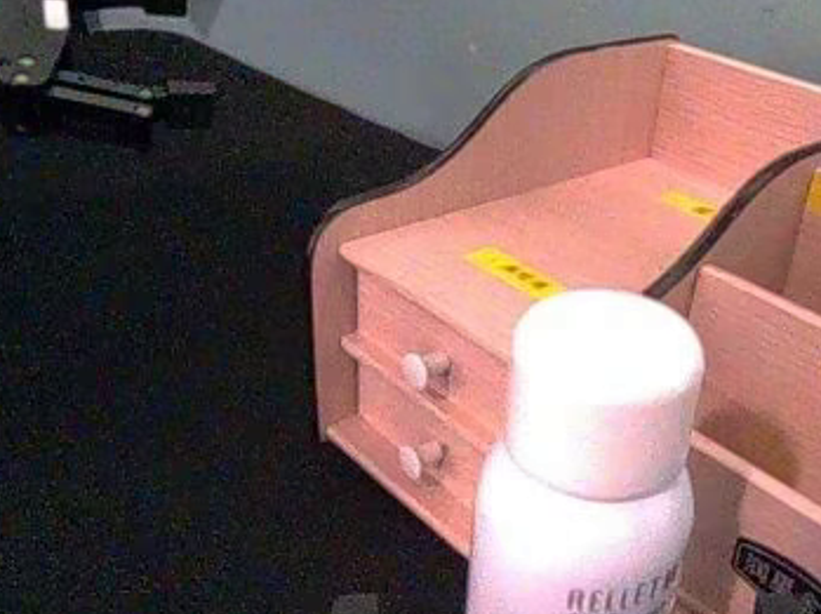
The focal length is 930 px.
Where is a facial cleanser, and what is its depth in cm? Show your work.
Position in the image: (572, 577)
Edge pixels: (470, 549), (680, 573)
Apparent size = sqrt((680 - 470)^2 + (573 - 549)^2) = 211 px
Actual size ≈ 4.1 cm
Distance from the camera = focal length * actual size / apparent size = 930 * 4.1 / 211 = 18.1 cm
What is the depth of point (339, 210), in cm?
32.3
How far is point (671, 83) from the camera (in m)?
0.41
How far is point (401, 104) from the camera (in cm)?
67.0
